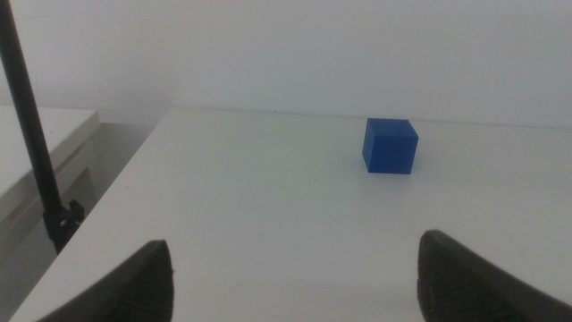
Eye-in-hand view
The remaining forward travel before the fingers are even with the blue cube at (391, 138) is 338 millimeters.
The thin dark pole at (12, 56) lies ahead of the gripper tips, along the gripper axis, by 295 millimeters.
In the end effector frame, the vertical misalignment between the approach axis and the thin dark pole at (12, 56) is 21 millimeters up.
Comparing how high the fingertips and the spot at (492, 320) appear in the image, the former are higher.
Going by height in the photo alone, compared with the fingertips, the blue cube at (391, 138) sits higher.
